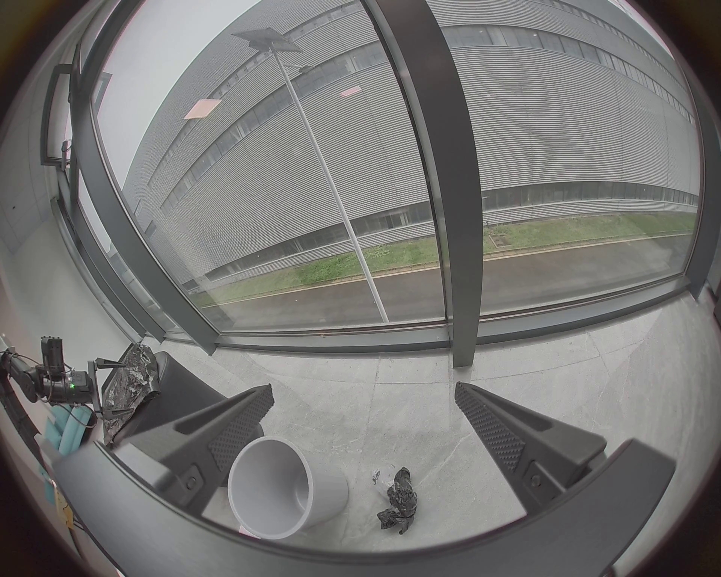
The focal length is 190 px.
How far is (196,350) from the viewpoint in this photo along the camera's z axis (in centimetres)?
123.6

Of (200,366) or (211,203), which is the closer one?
(211,203)

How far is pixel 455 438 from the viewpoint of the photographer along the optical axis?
41.6 cm

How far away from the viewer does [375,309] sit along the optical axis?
719mm

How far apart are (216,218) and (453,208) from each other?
737 millimetres

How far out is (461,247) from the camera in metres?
0.323

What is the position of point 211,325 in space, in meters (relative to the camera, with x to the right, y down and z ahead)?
(-1.017, 0.246, 1.137)

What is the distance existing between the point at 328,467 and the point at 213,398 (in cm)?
41.2

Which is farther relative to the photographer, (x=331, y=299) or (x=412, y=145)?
(x=331, y=299)

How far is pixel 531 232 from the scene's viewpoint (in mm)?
417

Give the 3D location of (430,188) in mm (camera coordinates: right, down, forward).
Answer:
(160, -232, 404)

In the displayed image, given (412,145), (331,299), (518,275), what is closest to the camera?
(412,145)

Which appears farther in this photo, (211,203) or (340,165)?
(211,203)

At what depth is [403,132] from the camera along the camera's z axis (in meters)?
0.349

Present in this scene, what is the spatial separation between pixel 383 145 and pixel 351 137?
7.7cm

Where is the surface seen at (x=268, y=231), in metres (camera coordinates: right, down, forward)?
(-0.298, -0.188, 0.588)

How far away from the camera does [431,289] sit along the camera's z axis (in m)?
0.607

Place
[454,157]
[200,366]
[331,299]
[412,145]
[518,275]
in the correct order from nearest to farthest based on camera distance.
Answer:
[454,157]
[412,145]
[518,275]
[331,299]
[200,366]

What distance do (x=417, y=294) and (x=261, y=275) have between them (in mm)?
594

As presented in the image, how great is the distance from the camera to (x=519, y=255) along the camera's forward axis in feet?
1.535

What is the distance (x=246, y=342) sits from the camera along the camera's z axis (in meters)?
1.009

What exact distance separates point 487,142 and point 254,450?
877mm

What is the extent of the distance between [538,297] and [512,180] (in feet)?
1.392
